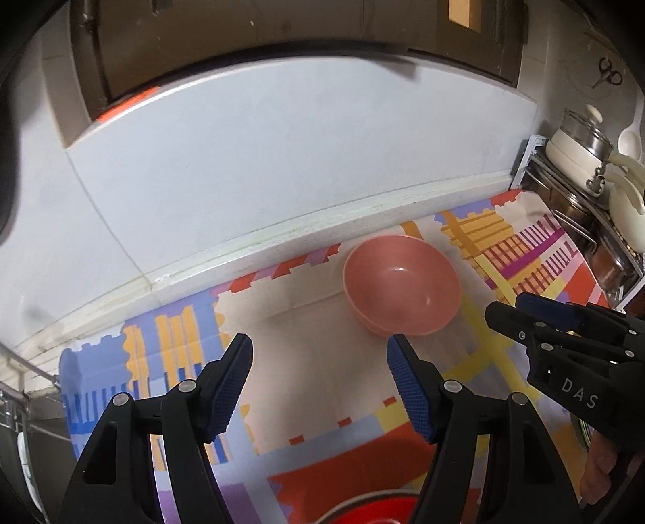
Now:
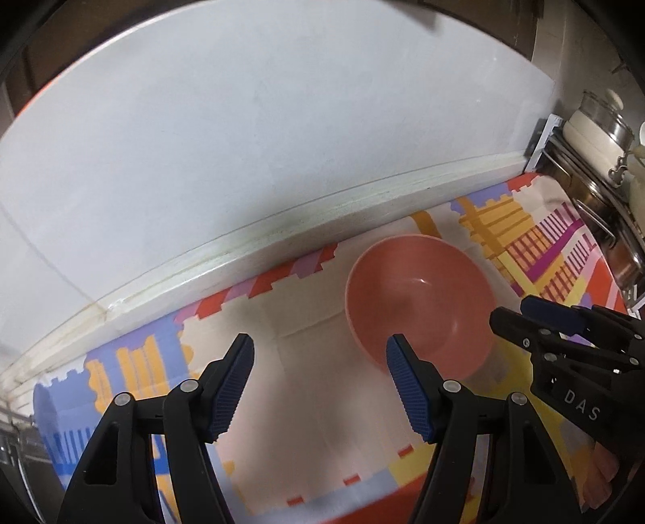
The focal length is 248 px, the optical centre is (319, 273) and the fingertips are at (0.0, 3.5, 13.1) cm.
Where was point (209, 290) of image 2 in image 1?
[241, 271]
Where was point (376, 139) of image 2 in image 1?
[371, 165]
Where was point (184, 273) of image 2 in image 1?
[223, 256]
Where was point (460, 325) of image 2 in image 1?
[433, 302]
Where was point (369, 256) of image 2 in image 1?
[362, 249]
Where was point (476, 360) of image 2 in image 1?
[439, 323]
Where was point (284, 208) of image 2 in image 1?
[302, 214]
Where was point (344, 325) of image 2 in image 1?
[344, 300]
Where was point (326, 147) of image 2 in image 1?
[334, 171]
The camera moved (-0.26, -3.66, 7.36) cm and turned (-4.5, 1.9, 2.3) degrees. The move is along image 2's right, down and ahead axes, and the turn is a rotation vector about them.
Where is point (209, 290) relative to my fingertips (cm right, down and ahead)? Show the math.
Match in image 1: (241, 271)
Lens distortion: small
Without the rotation = (241, 271) rotated by (4.5, -1.9, -2.3) degrees = (231, 255)
Parallax in y = 255 − 290 = -35 px
Pixels from centre = 255 − 273 = -18 px
Depth = (focal length × move down − pixels from centre × move ahead) / parallax = (248 × (-3.66) − (-18) × 7.36) / (-35) = (-907.68 − (-132.48)) / (-35) = -775.2 / (-35) = 22.1 cm
Right of the camera ≈ -10.7 cm
Down from the camera ≈ 1.6 cm
Offset = (right, down, depth) − fingertips = (-10.7, 1.6, 22.1) − (0.0, 3.5, 13.1) = (-10.7, -1.9, 9.0) cm
Would the fingertips close on that exact spot? no
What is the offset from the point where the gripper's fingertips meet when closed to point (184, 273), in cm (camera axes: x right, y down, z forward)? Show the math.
Match in image 1: (223, 256)
Lens distortion: significant, but it mostly cancels in the depth
Without the rotation = (223, 256) rotated by (4.5, -1.9, -2.3) degrees = (212, 240)
Parallax in y = 240 − 273 = -33 px
Pixels from centre = 240 − 273 = -33 px
Depth = (focal length × move down − pixels from centre × move ahead) / parallax = (248 × (-3.66) − (-33) × 7.36) / (-33) = (-907.68 − (-242.88)) / (-33) = -664.8 / (-33) = 20.1 cm
Right of the camera ≈ -12.3 cm
Down from the camera ≈ -0.1 cm
Offset = (right, down, depth) − fingertips = (-12.3, -0.1, 20.1) − (0.0, 3.5, 13.1) = (-12.3, -3.6, 7.0) cm
Would the fingertips close on that exact spot? no
